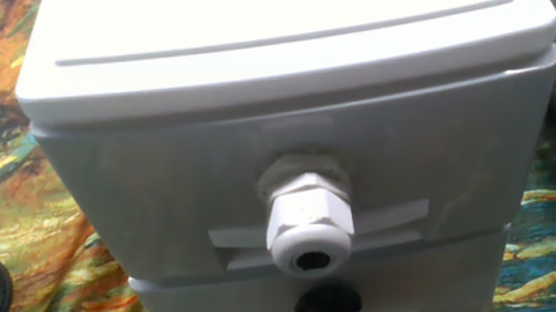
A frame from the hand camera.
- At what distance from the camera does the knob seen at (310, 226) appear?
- 7.0 inches
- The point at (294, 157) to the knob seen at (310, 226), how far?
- 1.0 inches
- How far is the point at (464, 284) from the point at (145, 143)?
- 6.6 inches
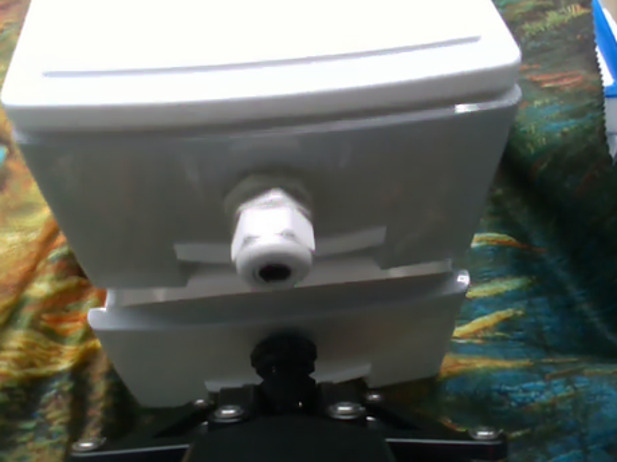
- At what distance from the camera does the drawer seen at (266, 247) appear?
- 7.3 inches
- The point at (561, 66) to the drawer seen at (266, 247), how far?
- 13.1 inches
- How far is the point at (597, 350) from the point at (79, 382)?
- 11.3 inches
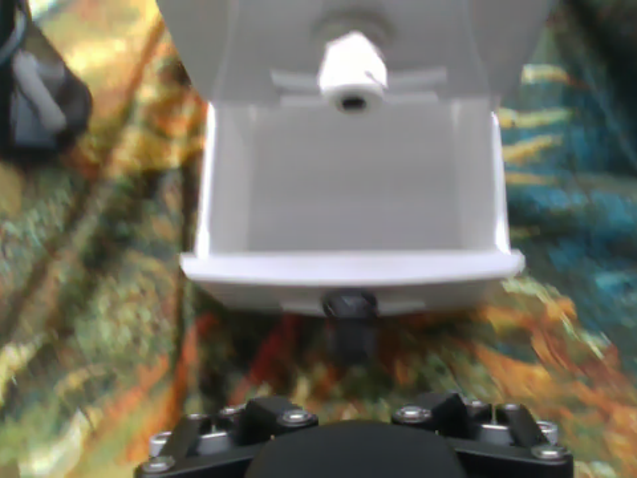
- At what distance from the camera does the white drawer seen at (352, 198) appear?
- 15.6 inches
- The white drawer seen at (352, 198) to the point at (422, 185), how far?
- 1.9 inches
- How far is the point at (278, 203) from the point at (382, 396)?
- 5.6 inches
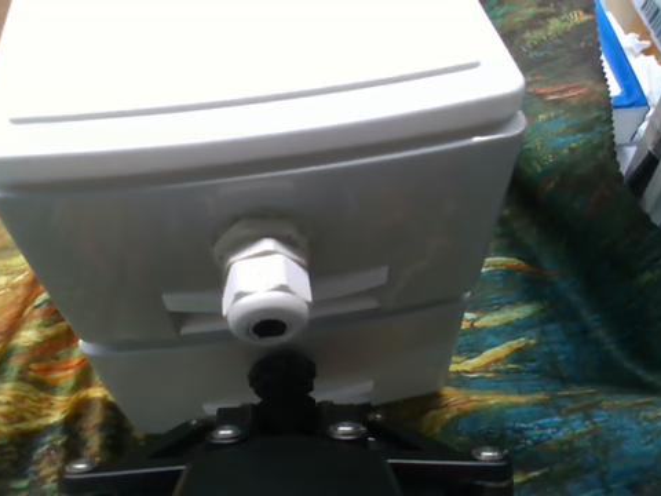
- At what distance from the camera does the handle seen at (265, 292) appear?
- 7.0 inches
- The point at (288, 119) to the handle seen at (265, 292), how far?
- 2.0 inches
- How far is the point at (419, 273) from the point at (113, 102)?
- 4.9 inches
